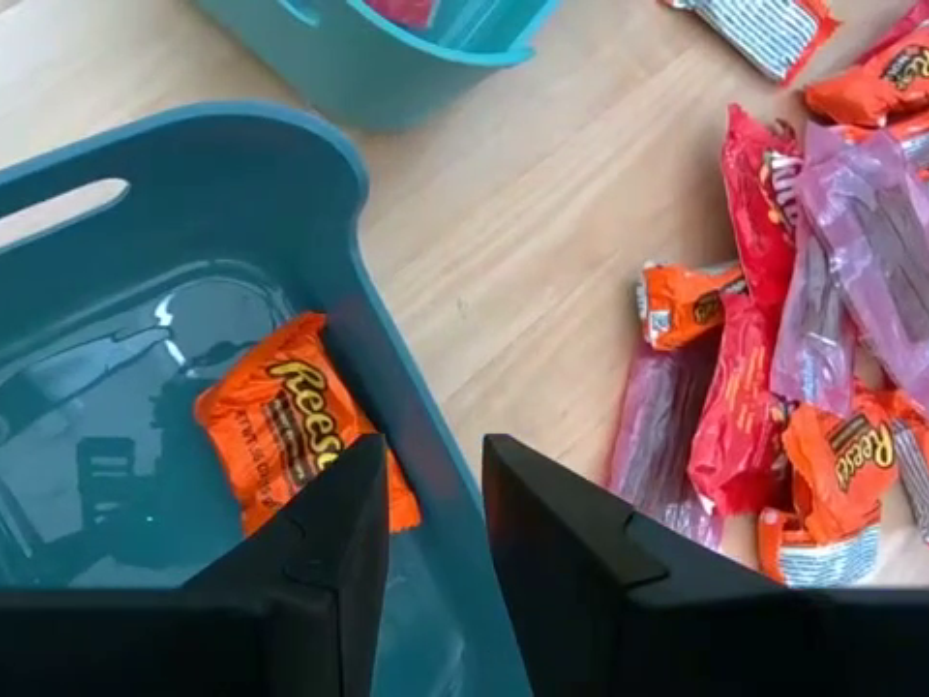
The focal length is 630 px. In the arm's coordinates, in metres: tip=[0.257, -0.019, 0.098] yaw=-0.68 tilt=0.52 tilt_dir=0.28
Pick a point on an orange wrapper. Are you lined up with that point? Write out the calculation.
Orange wrapper: pixel (918, 76)
Going straight down, the gripper lands at: (308, 432)
Offset right in the image: about 0.254 m
Offset up in the image: about 0.146 m
Image right, in the arm's axes = (cos(yaw), sin(yaw)) = (cos(-0.68), sin(-0.68)) = (0.778, -0.629)
Image up, in the arm's axes = (-sin(yaw), cos(yaw)) = (0.629, 0.778)
Move = offset right * image right + offset up * image up = 0.254 * (0.778, -0.629) + 0.146 * (0.629, 0.778) = (0.289, -0.046) m
New position = tip + move = (0.257, -0.019) + (0.289, -0.046) = (0.546, -0.065) m
Distance to move = sqrt(0.289^2 + (-0.046)^2) = 0.293 m
Lined up (within 0.02 m)? 0.293 >= 0.02, so no
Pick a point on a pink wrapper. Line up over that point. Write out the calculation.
Pink wrapper: pixel (875, 213)
Going straight down, the gripper lands at: (308, 432)
Offset right in the image: about 0.224 m
Offset up in the image: about 0.084 m
Image right, in the arm's axes = (cos(yaw), sin(yaw)) = (cos(-0.68), sin(-0.68)) = (0.778, -0.629)
Image up, in the arm's axes = (-sin(yaw), cos(yaw)) = (0.629, 0.778)
Move = offset right * image right + offset up * image up = 0.224 * (0.778, -0.629) + 0.084 * (0.629, 0.778) = (0.227, -0.076) m
New position = tip + move = (0.257, -0.019) + (0.227, -0.076) = (0.484, -0.095) m
Distance to move = sqrt(0.227^2 + (-0.076)^2) = 0.239 m
Lined up before the move (within 0.02 m)? 0.239 >= 0.02, so no
